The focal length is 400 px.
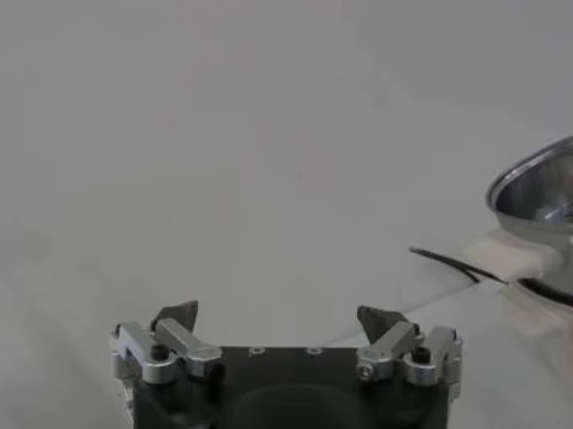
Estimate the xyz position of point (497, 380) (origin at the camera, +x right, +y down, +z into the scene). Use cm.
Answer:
(25.8, 20.3, 50.1)

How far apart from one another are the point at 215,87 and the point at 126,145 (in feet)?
0.557

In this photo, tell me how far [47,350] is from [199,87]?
0.529 meters

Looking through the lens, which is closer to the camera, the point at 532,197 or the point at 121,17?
the point at 532,197

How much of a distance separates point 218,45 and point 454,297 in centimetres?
57.2

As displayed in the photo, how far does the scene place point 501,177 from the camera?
0.463m

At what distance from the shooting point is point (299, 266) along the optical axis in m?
0.686

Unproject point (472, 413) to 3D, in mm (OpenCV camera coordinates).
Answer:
(214, 230, 470)

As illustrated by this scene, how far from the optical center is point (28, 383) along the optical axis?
67.9cm

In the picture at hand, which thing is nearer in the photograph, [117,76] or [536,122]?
[117,76]

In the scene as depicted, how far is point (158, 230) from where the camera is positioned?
0.649 metres

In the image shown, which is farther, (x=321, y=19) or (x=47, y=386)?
(x=47, y=386)

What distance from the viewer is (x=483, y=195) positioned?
68.3cm

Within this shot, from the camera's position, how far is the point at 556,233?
0.328 meters

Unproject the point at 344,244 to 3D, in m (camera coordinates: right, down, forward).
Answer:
(0.097, 0.050, 0.684)

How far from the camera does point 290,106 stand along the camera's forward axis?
630mm

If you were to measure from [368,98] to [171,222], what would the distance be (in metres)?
0.376

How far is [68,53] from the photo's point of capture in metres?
0.585

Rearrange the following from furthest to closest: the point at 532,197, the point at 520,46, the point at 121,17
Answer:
the point at 520,46 > the point at 121,17 > the point at 532,197

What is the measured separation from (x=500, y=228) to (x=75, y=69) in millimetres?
616

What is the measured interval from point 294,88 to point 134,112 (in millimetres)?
256

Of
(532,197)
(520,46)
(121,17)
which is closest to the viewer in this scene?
(532,197)

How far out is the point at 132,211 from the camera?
0.638 m
